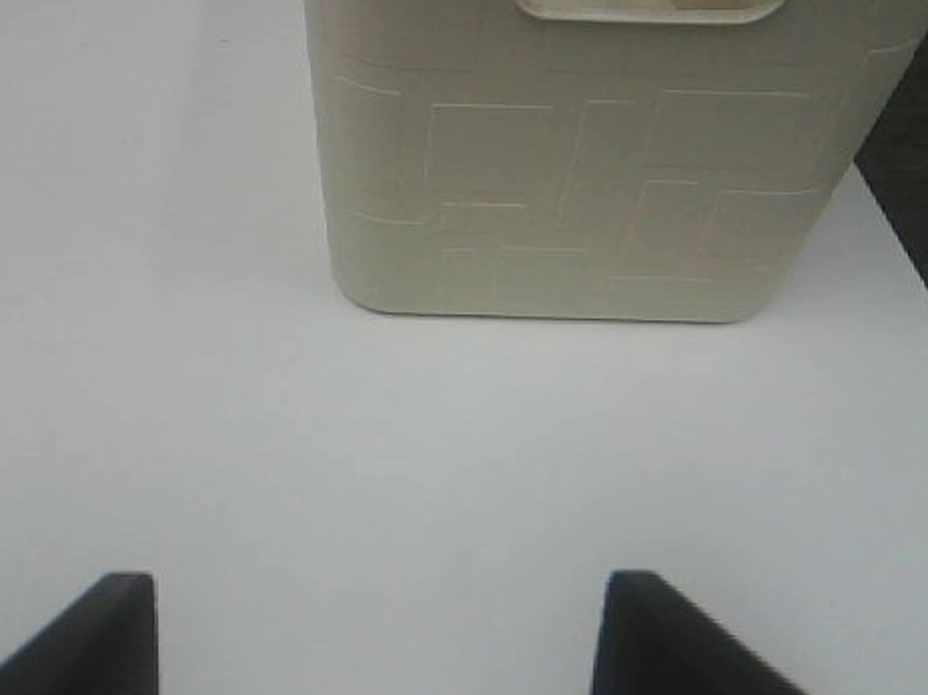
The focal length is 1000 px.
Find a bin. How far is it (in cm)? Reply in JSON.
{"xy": [618, 163], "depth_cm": 40.5}
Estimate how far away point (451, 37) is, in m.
0.36
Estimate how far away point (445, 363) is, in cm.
47.4
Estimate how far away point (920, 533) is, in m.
0.42
